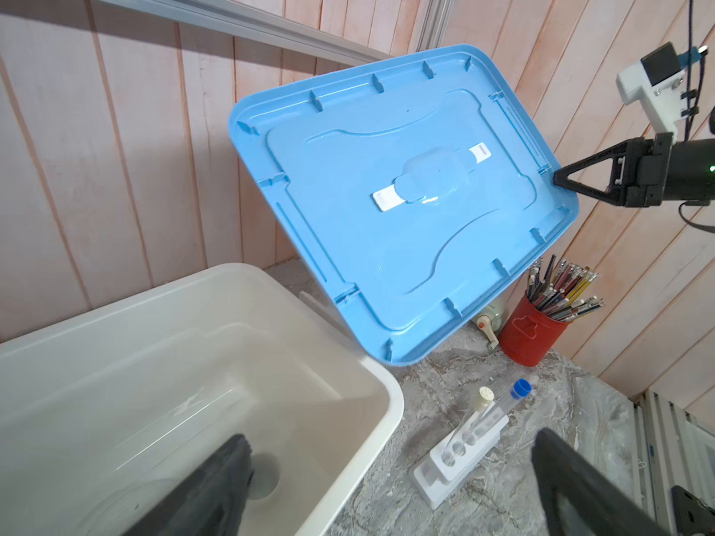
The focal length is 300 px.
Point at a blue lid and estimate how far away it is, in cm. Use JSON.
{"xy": [397, 157], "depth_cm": 29.4}
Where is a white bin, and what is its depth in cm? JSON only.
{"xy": [106, 400], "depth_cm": 26.9}
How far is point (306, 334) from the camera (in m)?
0.302
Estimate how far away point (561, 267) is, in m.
0.553
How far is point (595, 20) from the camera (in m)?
0.521
